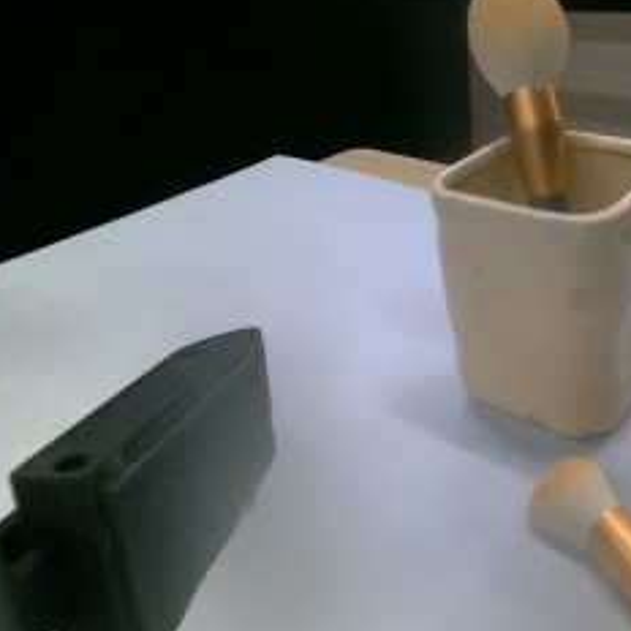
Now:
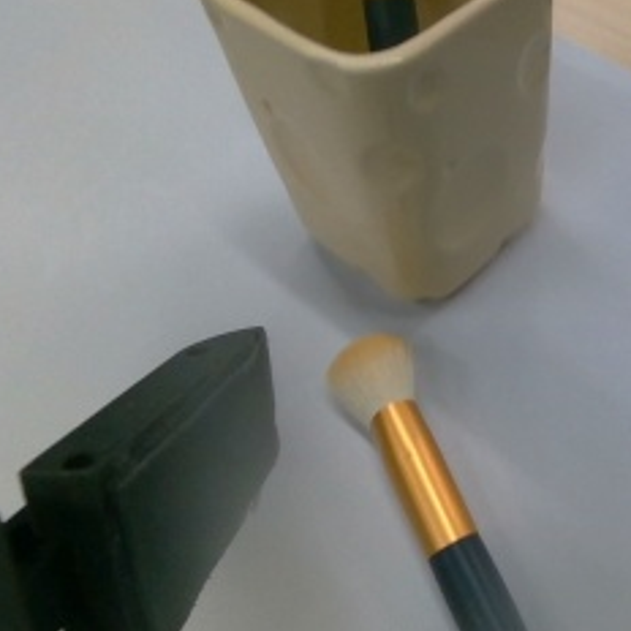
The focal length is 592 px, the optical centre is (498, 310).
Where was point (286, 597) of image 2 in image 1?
out of view
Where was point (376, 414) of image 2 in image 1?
[595, 523]
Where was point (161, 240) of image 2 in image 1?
[331, 419]
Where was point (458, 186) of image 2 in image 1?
[630, 320]
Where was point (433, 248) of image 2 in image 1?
[608, 379]
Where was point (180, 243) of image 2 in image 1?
[349, 420]
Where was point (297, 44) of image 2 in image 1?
[534, 214]
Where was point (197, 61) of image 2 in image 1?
[327, 286]
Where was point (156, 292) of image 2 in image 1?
[336, 461]
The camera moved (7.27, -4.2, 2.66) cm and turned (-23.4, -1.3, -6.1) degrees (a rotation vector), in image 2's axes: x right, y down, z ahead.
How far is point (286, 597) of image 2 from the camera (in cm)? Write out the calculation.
Match in image 1: out of view, so can't triangulate
Estimated depth ≈ 17.5 cm
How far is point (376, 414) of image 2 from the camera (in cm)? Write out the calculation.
Match in image 1: (595, 523)
Lens distortion: small
Without the rotation = (595, 523) rotated by (23.4, 1.3, 6.1) degrees = (593, 283)
Disparity in x = 593 - 376 = 217 px
Pixels from centre = 593 - 498 = 95 px
Depth = (focal length × move right - pixels from centre × move ahead) / disparity = (592 × 7.27 - 95 × 2.66) / 217 = (4303.84 - 252.7) / 217 = 4051.14 / 217 = 18.7 cm
